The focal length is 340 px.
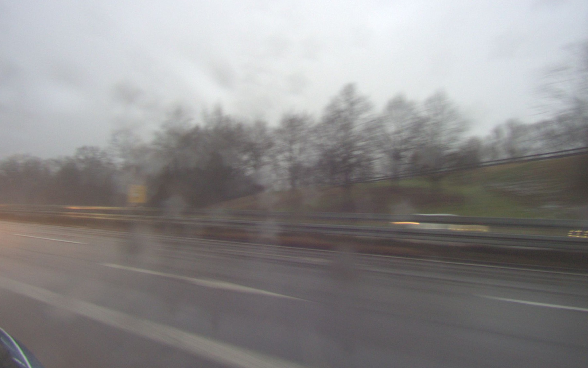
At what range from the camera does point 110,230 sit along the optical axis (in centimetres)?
1806

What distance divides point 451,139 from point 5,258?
37326mm

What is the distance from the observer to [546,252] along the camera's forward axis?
9.05 m

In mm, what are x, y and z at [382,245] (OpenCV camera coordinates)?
(2938, 1996, 11191)

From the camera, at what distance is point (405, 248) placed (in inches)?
419

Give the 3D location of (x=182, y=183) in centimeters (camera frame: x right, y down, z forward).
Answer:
(-1683, -14, 5017)

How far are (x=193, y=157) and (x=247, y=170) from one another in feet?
30.1

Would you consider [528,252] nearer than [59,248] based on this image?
Yes

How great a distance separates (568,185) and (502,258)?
29.6 metres

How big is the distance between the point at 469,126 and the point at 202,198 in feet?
166

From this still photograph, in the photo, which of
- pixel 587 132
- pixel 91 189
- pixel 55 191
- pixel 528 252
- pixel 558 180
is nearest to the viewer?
pixel 528 252

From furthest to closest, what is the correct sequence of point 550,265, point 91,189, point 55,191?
point 55,191
point 91,189
point 550,265

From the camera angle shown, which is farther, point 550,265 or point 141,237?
point 141,237

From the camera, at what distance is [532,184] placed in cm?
3534

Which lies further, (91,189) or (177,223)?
(91,189)

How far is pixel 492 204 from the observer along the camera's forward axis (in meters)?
34.7

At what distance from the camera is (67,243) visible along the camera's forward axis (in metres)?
11.9

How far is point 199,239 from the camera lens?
13926mm

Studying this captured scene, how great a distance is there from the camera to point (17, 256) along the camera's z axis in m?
8.62

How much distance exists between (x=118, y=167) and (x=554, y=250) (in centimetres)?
4739

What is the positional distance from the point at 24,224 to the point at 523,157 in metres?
51.9

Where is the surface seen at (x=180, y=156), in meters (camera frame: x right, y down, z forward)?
(-17.00, -4.02, 49.94)

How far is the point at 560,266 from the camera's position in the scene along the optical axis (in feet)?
26.9
